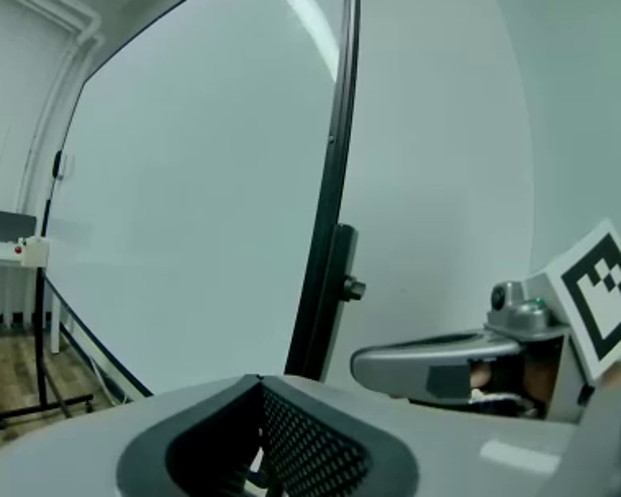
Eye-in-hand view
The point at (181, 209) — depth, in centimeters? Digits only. 40.9
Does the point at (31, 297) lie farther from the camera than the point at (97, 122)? Yes.
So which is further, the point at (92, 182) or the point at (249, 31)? point at (92, 182)
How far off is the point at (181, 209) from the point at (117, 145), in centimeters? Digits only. 42.8
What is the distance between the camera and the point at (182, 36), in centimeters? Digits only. 50.7
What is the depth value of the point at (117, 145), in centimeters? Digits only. 56.0
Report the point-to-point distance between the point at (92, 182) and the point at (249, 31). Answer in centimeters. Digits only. 67.1
